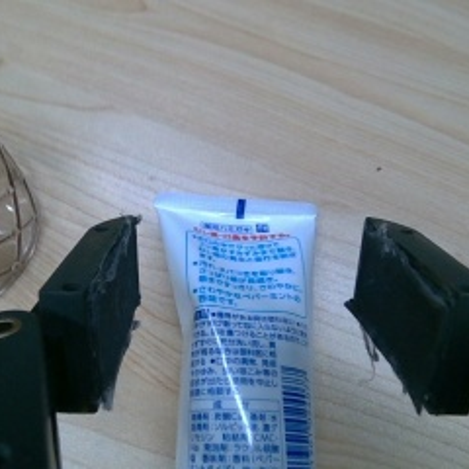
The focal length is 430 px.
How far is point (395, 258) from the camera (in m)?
0.09
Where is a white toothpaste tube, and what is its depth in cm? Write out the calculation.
Pixel: (239, 243)
Edges: (182, 331), (309, 331)
Size in pixels = 309 − 182 = 127 px
True size ≈ 4.2 cm
Depth = focal length × true size / size in pixels = 430 × 4.2 / 127 = 14.2 cm
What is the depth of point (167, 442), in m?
0.14
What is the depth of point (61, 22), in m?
0.22
